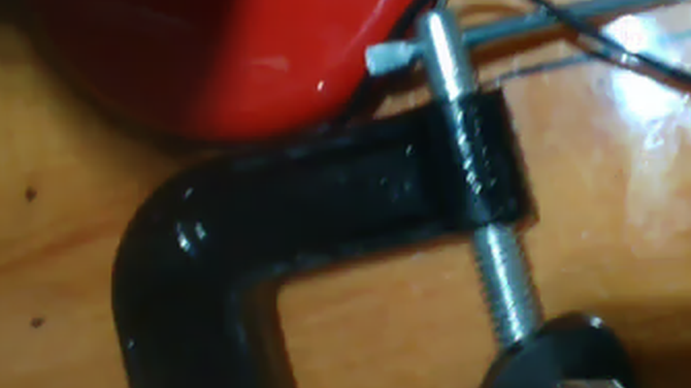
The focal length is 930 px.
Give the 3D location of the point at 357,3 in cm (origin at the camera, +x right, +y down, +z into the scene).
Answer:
(0.4, -5.7, 28.0)

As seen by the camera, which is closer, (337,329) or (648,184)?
(648,184)

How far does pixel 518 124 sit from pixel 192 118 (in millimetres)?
102

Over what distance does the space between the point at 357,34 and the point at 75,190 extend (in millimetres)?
122

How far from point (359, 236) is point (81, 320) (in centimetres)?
11.7

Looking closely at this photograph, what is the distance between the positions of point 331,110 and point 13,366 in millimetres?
154

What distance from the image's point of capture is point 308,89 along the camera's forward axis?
28.7 centimetres

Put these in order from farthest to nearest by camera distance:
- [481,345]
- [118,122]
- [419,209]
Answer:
[118,122] > [481,345] > [419,209]

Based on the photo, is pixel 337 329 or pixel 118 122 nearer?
pixel 337 329

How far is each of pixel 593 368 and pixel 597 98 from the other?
0.269ft

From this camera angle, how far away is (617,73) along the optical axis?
0.916 feet

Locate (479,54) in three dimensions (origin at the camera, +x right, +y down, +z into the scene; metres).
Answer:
(0.042, -0.044, 0.292)

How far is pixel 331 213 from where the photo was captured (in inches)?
11.10

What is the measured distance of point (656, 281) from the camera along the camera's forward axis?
0.912 feet

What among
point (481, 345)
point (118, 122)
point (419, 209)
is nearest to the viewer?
point (419, 209)

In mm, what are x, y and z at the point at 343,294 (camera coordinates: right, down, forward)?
(-1, 33, 306)

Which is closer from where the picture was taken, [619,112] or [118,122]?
[619,112]

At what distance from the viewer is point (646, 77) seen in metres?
0.277

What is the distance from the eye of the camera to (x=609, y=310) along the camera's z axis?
0.926 ft

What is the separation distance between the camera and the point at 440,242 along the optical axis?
0.966 feet

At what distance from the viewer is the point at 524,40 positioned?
0.941 ft

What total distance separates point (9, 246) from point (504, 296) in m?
0.182

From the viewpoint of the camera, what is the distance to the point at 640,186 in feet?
0.914
